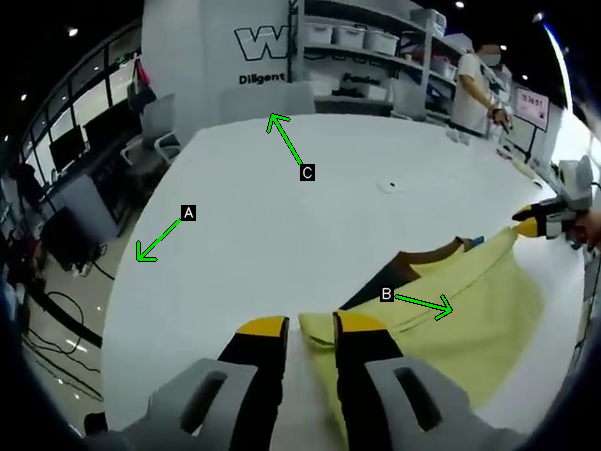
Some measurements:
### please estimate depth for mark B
~16.0 centimeters.

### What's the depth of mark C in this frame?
~79.9 centimeters.

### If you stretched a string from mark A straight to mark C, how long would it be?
~80.7 centimeters.

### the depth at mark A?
~21.4 centimeters.

